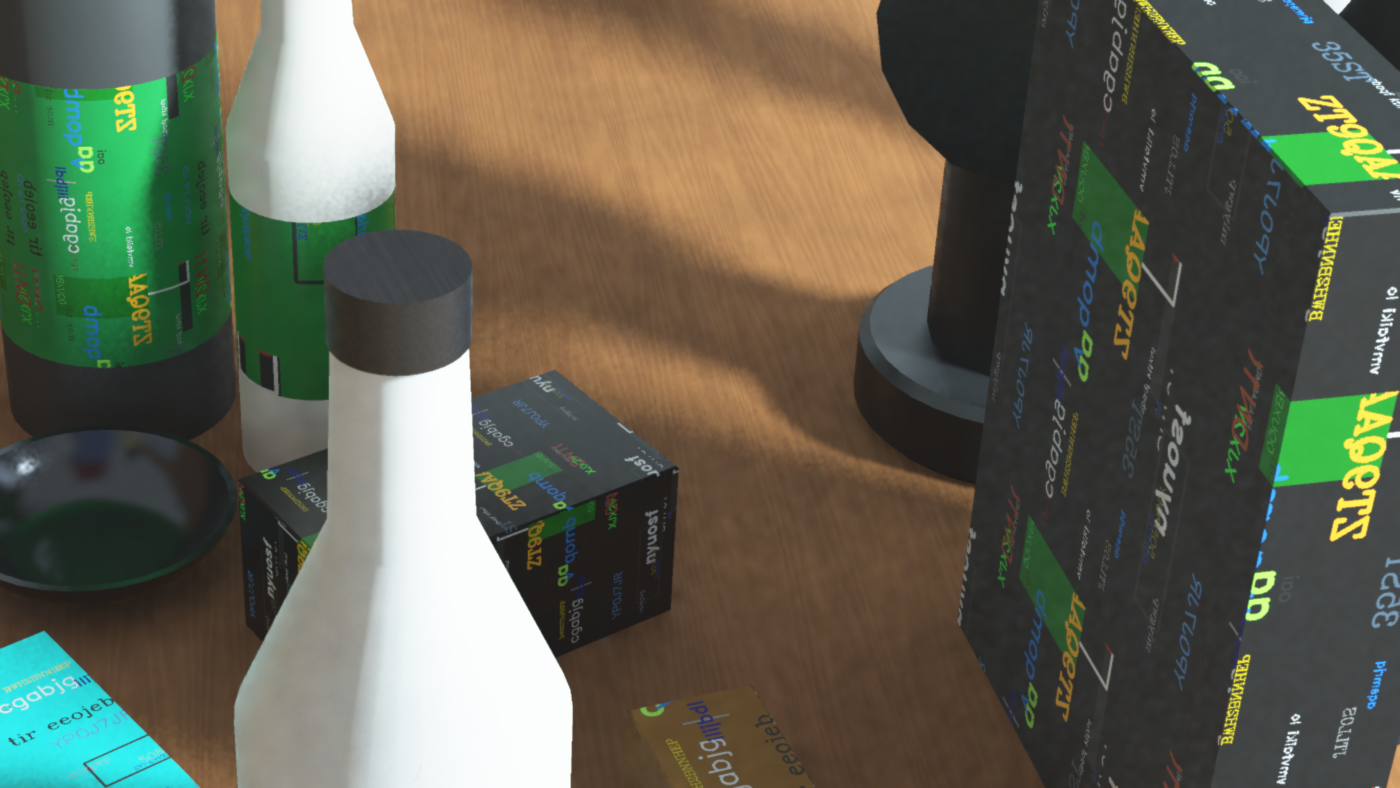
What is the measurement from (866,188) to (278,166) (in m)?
0.375

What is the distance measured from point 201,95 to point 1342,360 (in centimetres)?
45.8

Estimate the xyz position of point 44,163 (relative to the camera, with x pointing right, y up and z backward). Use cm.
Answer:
(-23.4, 8.2, -92.1)

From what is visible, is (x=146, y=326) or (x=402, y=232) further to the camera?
(x=146, y=326)

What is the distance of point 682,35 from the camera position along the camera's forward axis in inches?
52.54

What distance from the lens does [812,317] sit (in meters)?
1.101

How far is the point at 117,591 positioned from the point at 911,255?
0.419 m

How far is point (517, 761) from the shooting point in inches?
22.12

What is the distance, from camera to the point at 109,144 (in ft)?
3.009

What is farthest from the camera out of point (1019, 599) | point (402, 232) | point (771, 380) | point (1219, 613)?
point (771, 380)

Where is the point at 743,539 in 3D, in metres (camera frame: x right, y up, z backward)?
(0.016, -0.054, -0.962)

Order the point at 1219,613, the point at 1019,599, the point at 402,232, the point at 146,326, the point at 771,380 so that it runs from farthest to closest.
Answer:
the point at 771,380 > the point at 146,326 > the point at 1019,599 > the point at 1219,613 > the point at 402,232

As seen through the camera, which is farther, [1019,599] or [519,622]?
[1019,599]

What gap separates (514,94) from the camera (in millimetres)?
1267

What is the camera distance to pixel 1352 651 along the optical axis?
27.80 inches

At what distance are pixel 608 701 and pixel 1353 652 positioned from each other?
0.274 metres

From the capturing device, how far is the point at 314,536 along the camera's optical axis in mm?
844

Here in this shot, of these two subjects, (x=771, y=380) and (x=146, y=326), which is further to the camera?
(x=771, y=380)

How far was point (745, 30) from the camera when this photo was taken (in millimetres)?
1344

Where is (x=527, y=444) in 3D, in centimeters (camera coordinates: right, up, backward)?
(-6.0, -1.8, -89.6)

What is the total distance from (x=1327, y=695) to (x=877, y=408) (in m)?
0.329

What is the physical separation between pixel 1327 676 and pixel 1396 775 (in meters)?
0.177

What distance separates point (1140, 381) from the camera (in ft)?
2.443
